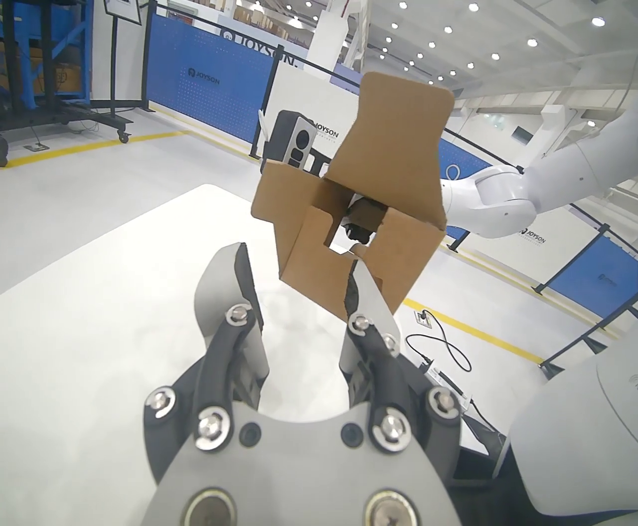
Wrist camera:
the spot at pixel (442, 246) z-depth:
316 cm
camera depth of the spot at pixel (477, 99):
492 cm
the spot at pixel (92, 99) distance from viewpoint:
225 cm
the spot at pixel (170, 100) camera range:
285 cm
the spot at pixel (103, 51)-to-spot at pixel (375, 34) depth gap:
280 cm
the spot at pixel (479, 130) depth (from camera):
459 cm
